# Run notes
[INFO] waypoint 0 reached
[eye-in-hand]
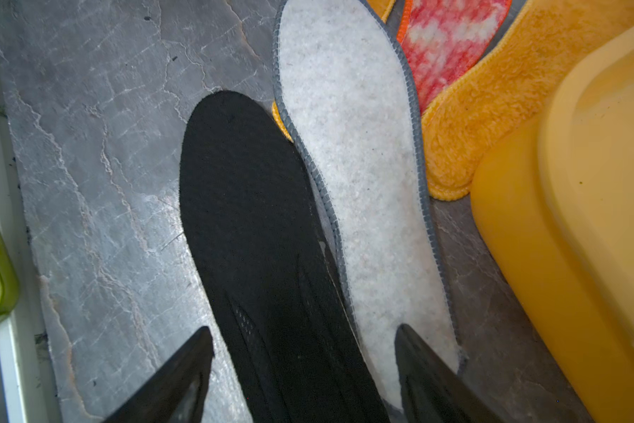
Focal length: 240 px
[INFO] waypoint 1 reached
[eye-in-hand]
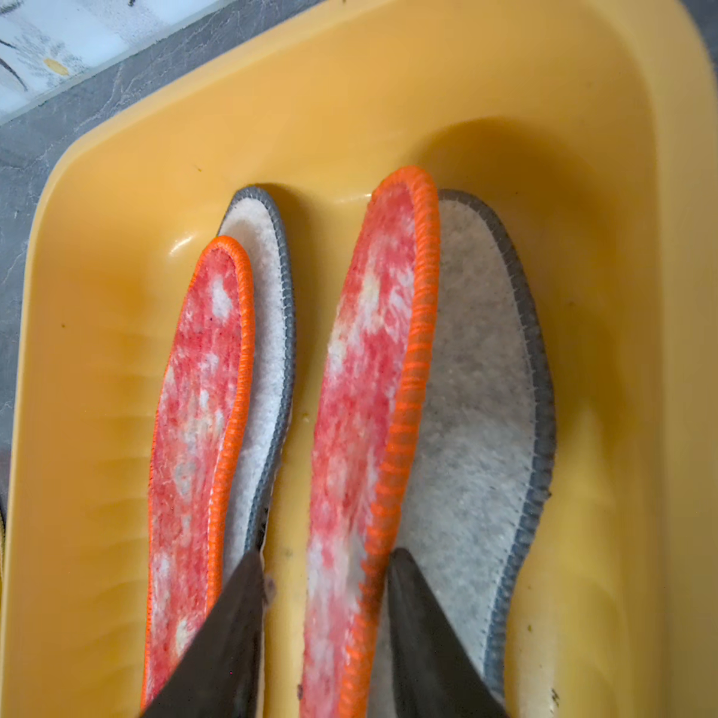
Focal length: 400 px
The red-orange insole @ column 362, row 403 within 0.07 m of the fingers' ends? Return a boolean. true
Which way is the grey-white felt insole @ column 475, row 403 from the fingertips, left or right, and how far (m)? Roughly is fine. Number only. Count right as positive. 0.05
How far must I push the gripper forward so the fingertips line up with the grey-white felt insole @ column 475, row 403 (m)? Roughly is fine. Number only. 0.05
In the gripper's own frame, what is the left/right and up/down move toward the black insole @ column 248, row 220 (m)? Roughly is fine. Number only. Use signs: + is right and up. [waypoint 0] -0.03, 0.01
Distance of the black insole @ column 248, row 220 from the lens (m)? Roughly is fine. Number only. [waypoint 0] 0.15
